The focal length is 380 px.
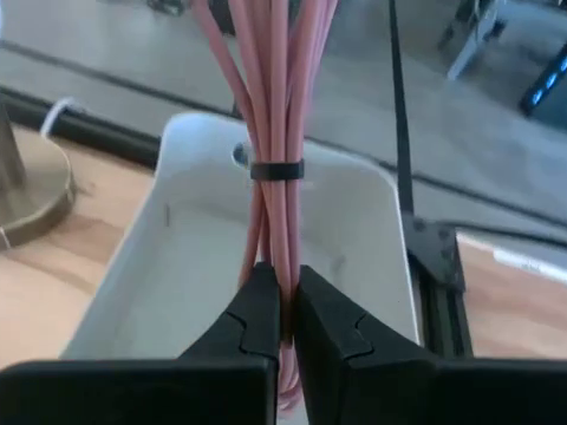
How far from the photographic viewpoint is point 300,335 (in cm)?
8.5

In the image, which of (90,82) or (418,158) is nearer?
(90,82)

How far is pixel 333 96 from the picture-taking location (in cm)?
232.3

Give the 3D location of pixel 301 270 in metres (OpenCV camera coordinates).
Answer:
(0.004, 0.015, 0.100)

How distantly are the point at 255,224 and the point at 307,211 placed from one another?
6.71 inches

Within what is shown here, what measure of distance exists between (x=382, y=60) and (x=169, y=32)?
60.22 inches

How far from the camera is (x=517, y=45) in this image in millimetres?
3434

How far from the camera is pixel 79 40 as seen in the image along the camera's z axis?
2.096 m

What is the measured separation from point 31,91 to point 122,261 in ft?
6.430

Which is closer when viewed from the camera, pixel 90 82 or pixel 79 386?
pixel 79 386

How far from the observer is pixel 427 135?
228.8cm

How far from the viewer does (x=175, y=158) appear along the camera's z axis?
227mm

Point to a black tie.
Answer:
[275,169]

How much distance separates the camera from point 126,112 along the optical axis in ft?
5.777

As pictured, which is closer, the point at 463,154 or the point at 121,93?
the point at 121,93

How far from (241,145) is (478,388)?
217 mm

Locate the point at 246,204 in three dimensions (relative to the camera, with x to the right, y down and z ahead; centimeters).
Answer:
(-2.7, -0.5, 26.9)

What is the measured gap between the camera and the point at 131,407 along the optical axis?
0.035m
